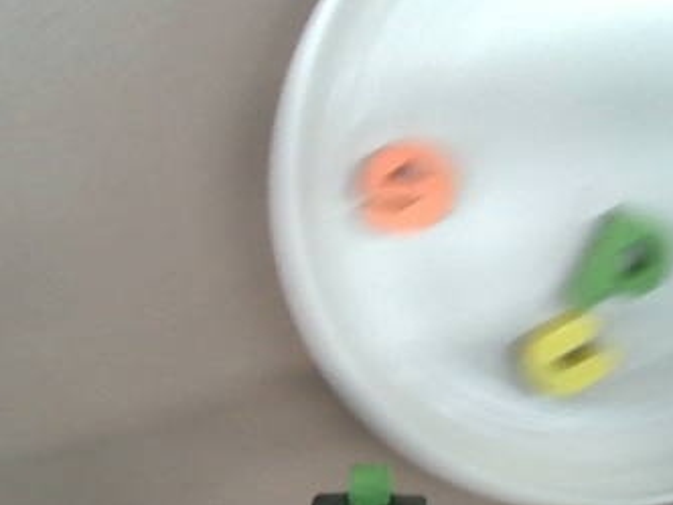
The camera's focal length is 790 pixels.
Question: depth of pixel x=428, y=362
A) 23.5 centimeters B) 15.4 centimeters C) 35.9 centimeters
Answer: A

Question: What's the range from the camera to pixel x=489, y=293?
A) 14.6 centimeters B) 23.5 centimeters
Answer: B

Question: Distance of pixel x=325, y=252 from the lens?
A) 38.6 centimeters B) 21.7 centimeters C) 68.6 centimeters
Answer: B

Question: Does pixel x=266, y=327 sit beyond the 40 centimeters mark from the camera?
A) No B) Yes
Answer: A

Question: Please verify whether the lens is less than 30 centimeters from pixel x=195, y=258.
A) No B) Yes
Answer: B

